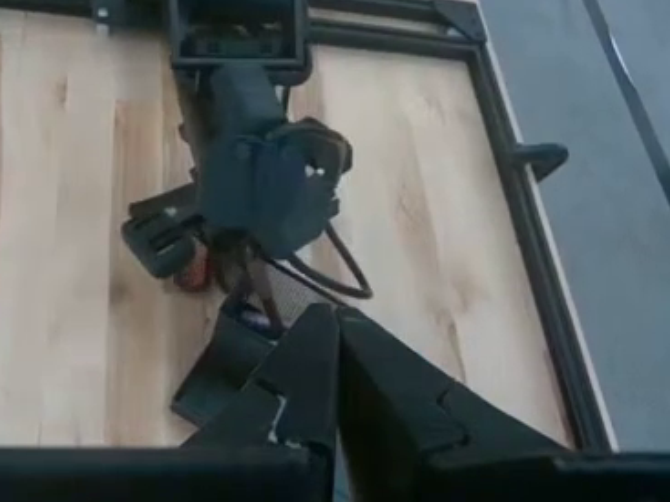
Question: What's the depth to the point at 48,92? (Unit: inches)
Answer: Roughly 20.0 in.

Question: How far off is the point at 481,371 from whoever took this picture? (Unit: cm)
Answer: Roughly 54.8 cm.

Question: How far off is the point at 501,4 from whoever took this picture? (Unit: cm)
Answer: Roughly 222.9 cm.

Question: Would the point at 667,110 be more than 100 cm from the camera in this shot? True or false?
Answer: True.

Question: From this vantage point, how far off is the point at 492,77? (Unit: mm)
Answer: Roughly 692 mm.

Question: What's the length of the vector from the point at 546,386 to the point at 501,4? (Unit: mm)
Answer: Roughly 2007 mm.

